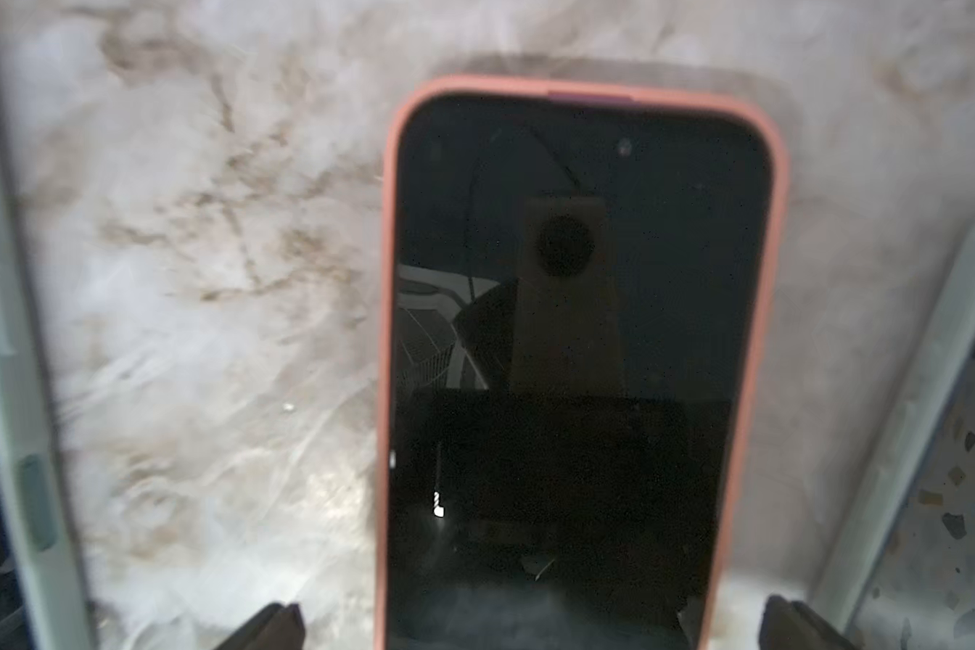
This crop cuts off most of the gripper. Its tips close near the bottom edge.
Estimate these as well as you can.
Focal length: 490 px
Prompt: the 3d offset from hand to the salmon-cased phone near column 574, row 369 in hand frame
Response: 0.7 centimetres right, 4.1 centimetres up, 2.2 centimetres forward

